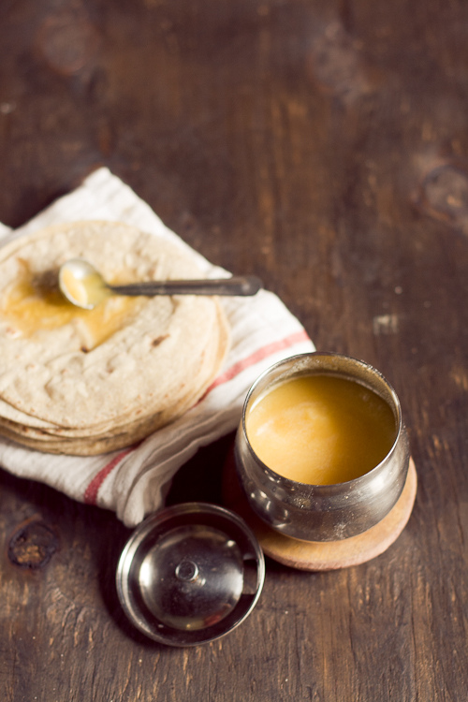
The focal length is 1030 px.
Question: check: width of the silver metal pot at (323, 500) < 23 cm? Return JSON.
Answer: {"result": true}

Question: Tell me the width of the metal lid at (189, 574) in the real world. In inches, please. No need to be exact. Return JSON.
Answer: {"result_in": 3}

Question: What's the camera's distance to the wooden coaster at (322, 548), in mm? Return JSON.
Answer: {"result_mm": 603}

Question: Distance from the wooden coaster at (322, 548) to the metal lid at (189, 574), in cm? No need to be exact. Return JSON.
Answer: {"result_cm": 8}

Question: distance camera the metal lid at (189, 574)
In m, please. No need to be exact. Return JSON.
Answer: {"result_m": 0.61}

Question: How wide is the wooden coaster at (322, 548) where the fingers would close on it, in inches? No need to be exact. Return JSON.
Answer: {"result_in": 4}

